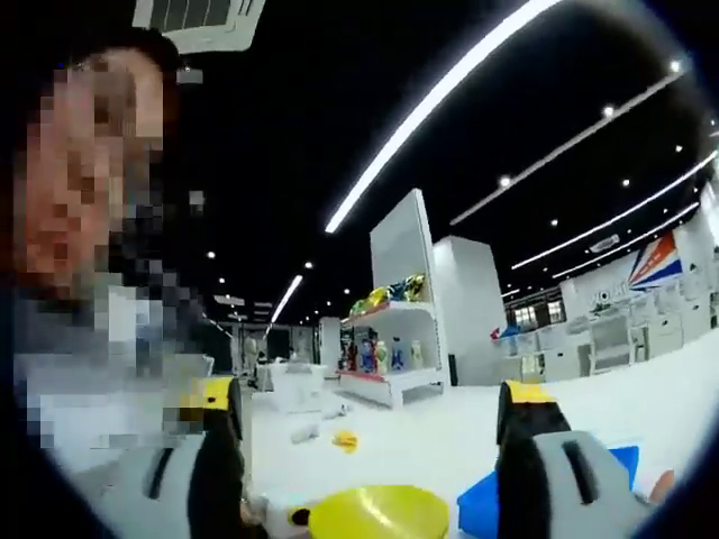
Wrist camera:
> What's the camera's distance to the point at column 380, row 275?
A. 3.5 m B. 1.9 m
B. 1.9 m
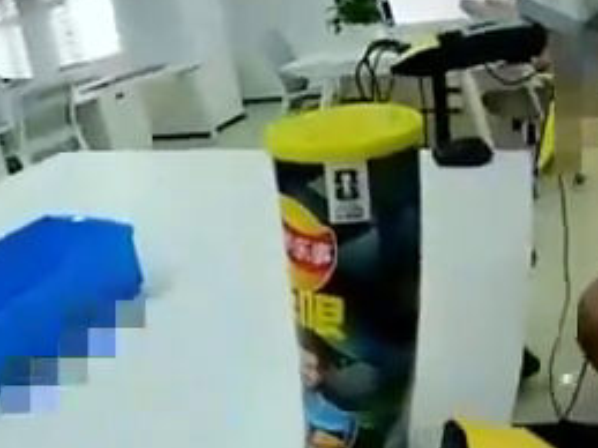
> What's the camera's distance to the chip can at column 347, row 289? No need to be exact.
0.2 m
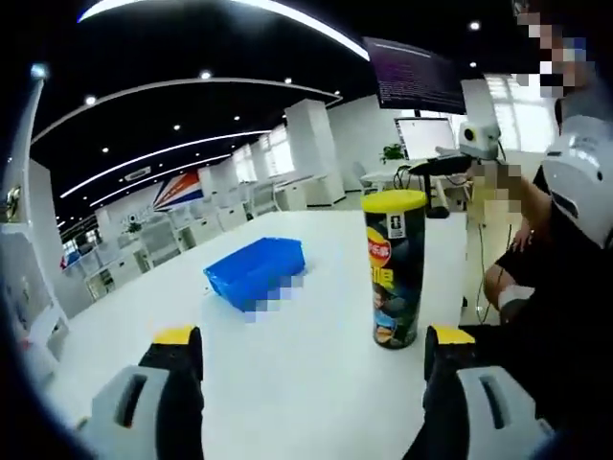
> What's the camera's distance to the yellow lid at column 394, row 201?
A. 0.2 m B. 0.3 m
A. 0.2 m
